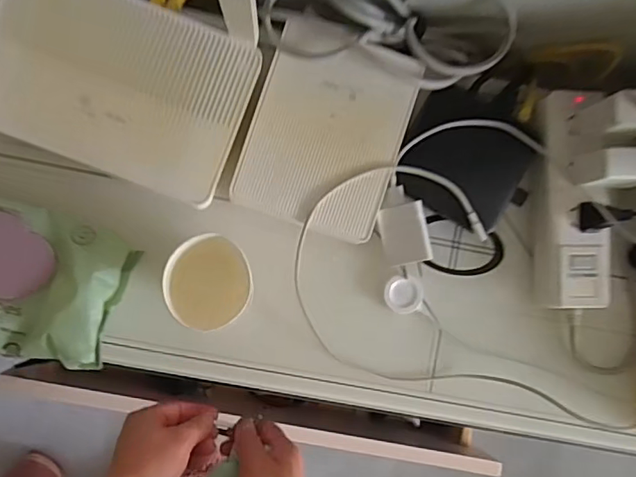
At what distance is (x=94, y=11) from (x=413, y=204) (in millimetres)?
311

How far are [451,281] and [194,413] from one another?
0.956ft

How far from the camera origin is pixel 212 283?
1.506 ft

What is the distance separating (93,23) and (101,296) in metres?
0.223

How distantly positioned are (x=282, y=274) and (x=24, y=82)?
0.267 m

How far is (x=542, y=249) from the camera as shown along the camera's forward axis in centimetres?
51.2

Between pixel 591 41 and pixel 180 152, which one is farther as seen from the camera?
pixel 591 41

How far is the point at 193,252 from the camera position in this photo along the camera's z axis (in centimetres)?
45.5

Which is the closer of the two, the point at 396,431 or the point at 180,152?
the point at 180,152

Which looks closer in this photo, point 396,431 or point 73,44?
point 73,44

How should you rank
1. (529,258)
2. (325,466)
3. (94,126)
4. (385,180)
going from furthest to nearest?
(325,466), (529,258), (385,180), (94,126)

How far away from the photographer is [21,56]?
41.5 centimetres

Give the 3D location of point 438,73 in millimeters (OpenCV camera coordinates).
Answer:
(103, -144, 483)

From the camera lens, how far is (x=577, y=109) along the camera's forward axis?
0.506 m

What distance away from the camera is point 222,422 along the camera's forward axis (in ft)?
1.586

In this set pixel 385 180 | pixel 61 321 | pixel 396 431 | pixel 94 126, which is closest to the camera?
pixel 61 321

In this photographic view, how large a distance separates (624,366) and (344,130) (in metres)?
0.359

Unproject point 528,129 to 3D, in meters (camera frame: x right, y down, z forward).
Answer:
(0.191, -0.100, 0.515)

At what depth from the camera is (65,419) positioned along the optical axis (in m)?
0.876

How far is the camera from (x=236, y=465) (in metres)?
0.459

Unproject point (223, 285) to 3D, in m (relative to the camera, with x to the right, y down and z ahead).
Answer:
(-0.084, 0.042, 0.459)

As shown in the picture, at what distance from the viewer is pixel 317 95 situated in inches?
18.57

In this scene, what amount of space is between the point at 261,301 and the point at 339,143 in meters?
0.157
